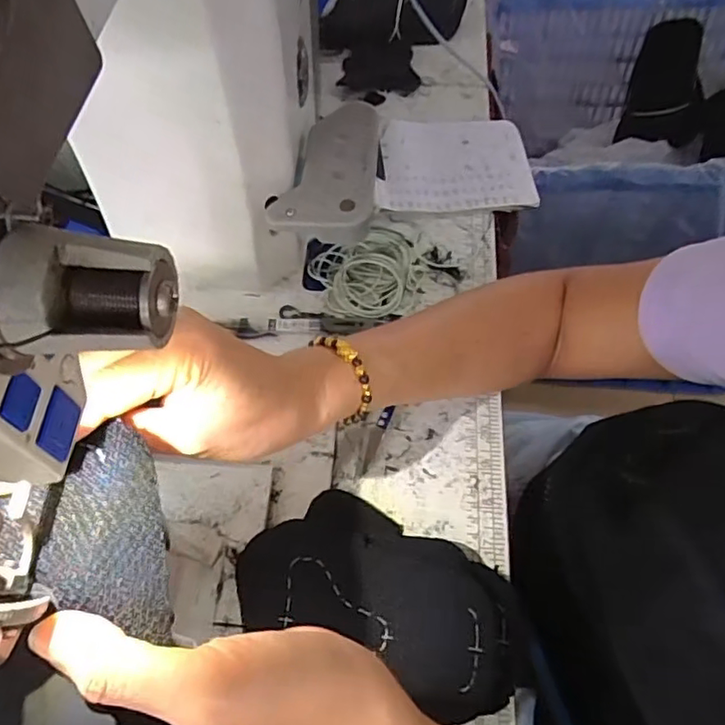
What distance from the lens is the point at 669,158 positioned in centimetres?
88.1

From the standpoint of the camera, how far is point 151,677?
6.91 inches

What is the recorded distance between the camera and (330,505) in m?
0.382

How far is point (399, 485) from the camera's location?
396 mm

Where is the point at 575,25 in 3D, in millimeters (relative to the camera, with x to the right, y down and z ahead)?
(311, -493, 854)

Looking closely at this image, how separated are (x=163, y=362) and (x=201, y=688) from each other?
11.2 cm

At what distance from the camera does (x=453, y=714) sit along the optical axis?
311 mm

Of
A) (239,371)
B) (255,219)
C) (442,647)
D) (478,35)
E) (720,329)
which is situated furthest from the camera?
(478,35)

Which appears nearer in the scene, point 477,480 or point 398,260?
point 477,480

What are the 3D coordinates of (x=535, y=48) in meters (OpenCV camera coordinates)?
(0.267, -0.486, 0.905)

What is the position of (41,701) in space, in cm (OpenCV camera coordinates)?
(-9.9, 10.4, 18.0)

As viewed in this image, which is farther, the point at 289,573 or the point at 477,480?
the point at 477,480

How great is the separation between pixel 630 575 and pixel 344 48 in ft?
1.797

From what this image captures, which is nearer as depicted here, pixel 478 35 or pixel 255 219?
pixel 255 219

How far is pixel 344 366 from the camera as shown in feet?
0.970

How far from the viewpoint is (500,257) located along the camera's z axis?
528mm

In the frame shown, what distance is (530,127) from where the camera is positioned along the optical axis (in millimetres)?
1023

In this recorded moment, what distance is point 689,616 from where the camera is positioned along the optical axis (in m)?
0.254

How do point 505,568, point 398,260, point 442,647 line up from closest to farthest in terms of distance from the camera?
1. point 442,647
2. point 505,568
3. point 398,260

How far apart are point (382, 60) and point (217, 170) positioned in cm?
29.3

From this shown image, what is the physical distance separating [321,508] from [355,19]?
19.07 inches

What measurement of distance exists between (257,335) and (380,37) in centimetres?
33.9

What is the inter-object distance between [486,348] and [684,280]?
0.109 metres
